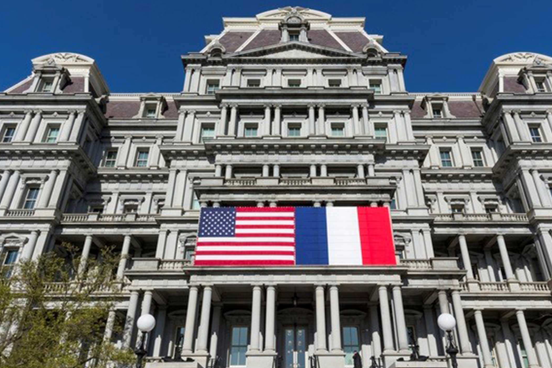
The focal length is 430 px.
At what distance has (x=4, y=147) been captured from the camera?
33281 millimetres

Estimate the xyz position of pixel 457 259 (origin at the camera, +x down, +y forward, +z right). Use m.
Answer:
(5.15, 28.99, 12.42)

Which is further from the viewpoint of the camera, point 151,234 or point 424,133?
point 424,133

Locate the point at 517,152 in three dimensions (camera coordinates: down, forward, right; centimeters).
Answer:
(-237, 3152, 1815)

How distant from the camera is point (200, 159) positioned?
105 feet

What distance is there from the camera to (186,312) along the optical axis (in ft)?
86.1

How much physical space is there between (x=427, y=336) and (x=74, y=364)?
18758 millimetres

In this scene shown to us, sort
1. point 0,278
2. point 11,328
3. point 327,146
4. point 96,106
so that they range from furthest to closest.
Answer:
point 96,106
point 327,146
point 11,328
point 0,278

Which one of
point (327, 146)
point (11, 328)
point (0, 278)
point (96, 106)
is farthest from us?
point (96, 106)

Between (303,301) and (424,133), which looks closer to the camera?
(303,301)

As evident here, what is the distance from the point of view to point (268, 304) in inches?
904

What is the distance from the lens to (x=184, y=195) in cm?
3051

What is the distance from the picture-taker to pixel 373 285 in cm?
2348

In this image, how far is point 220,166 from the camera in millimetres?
30463

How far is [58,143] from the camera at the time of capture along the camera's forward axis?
3348 cm

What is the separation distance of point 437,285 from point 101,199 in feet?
86.5

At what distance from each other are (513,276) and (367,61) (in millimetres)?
20547

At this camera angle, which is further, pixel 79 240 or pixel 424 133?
pixel 424 133

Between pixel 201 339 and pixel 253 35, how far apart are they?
96.5 feet

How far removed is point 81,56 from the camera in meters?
40.7

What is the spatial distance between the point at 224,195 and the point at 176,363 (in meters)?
12.4

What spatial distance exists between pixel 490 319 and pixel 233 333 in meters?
17.3

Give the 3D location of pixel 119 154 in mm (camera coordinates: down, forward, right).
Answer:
(-2583, 37913, -13591)
